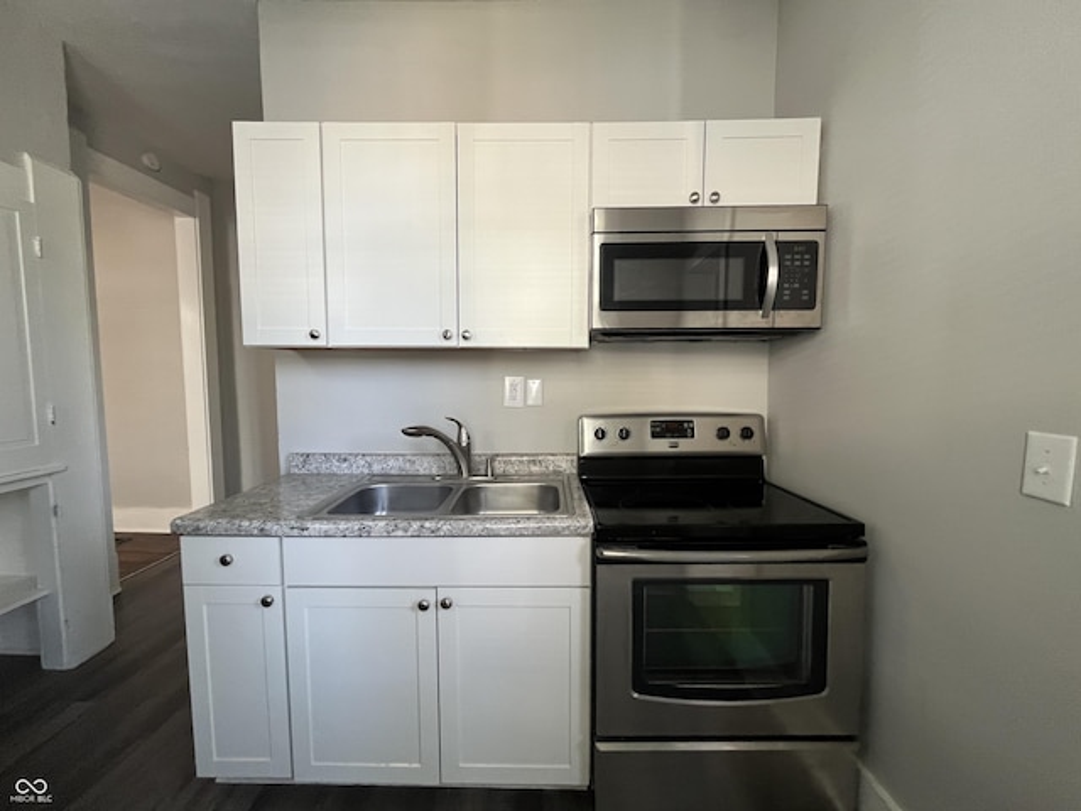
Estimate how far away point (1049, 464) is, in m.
0.834
